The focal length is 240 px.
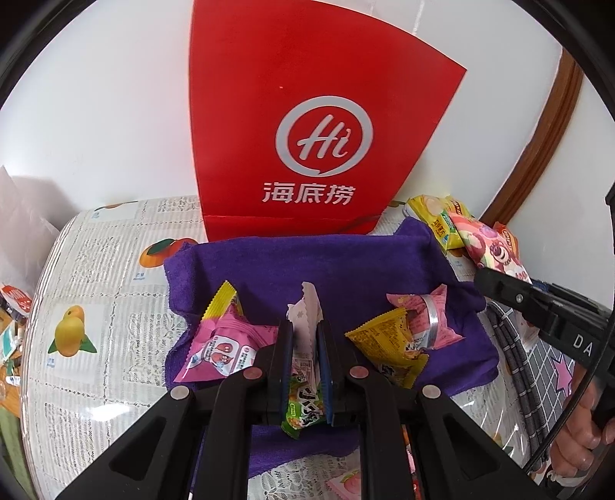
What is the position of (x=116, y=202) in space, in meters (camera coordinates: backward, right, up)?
(-0.288, -0.309, 0.107)

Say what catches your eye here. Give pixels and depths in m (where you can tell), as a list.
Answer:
- small white-and-green crinkle-edged snack sachet (305,334): 0.111 m
- purple fleece cloth (307,265): 0.269 m
- fruit-print tablecloth (96,315)

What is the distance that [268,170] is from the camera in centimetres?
19.8

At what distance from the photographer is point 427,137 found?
0.608 feet

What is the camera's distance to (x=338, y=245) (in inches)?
10.81

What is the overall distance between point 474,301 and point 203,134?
354 millimetres

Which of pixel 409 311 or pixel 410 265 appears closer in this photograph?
pixel 409 311

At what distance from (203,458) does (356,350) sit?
201mm

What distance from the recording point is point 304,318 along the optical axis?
4.41 inches

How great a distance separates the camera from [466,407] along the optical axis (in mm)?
194

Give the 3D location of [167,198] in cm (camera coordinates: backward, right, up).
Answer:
(-31.3, -21.3, 10.7)

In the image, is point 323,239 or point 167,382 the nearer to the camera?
point 167,382

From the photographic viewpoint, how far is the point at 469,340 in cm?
23.7

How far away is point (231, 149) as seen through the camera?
6.76 inches

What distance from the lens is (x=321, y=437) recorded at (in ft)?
0.508

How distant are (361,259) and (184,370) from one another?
0.762 feet

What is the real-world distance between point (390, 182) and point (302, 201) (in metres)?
0.101

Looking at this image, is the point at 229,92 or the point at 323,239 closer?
the point at 229,92
